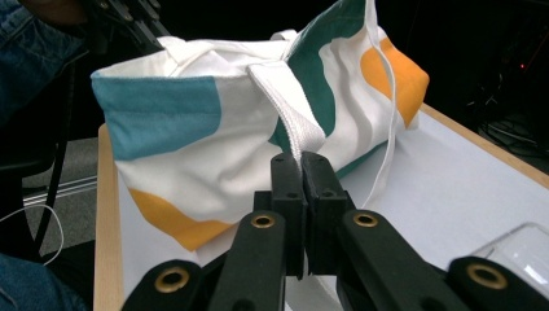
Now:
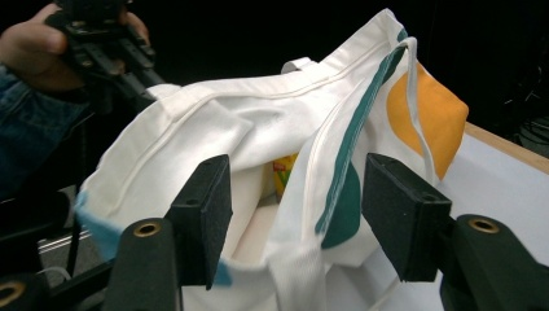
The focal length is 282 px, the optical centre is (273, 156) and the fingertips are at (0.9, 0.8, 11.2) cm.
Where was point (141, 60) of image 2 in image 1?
[149, 10]
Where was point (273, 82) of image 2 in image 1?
[263, 46]
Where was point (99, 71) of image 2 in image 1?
[113, 15]
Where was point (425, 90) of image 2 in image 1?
[393, 58]
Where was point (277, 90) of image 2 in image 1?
[267, 52]
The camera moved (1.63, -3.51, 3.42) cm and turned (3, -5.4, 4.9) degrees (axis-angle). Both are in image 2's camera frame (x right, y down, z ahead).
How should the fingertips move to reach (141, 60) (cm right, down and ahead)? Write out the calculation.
Match in image 1: (149, 10)
Lens distortion: small
With the camera's turn undone = (149, 10) rotated by (-3, 5.4, -4.9) degrees = (171, 42)
Parallax in x = 171 − 141 = 30 px
Pixels from centre = 171 − 273 = -102 px
Depth = (focal length × move right − pixels from centre × move ahead) ÷ parallax = (282 × 1.63 − (-102) × 3.42) ÷ 30 = (459.66 − (-348.84)) ÷ 30 = 808.5 ÷ 30 = 26.9 cm
Right of the camera = (x − centre x) × depth ÷ focal length = (141 − 273) × 26.9 ÷ 282 = -12.6 cm
Down from the camera = (y − centre y) × depth ÷ focal length = (60 − 156) × 26.9 ÷ 282 = -9.2 cm
From the fingertips = (right, down, depth) − fingertips = (-12.6, -9.2, 26.9) − (0.9, 0.8, 11.2) = (-13.5, -10.0, 15.7) cm
Between the fingers? no
